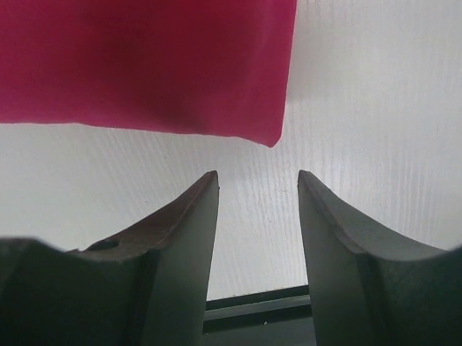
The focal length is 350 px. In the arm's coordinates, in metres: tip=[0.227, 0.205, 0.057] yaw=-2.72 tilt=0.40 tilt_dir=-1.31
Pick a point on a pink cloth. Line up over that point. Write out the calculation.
Pink cloth: at (145, 26)
Going straight down, the gripper lands at: (252, 132)
Offset right in the image ≈ -0.039 m
Offset up in the image ≈ 0.064 m
Image right, in the arm's axes = (cos(yaw), sin(yaw)) = (cos(-2.72), sin(-2.72)) = (-0.912, -0.409)
Image up, in the arm's axes = (-sin(yaw), cos(yaw)) = (0.409, -0.912)
Move = offset right × image right + offset up × image up = -0.039 × (-0.912, -0.409) + 0.064 × (0.409, -0.912) = (0.062, -0.042) m
New position = tip + move = (0.227, 0.205) + (0.062, -0.042) = (0.289, 0.163) m
Distance to move = √(0.062² + (-0.042)²) = 0.075 m
Lined up before the move (within 0.02 m)? 0.075 ≥ 0.02, so no
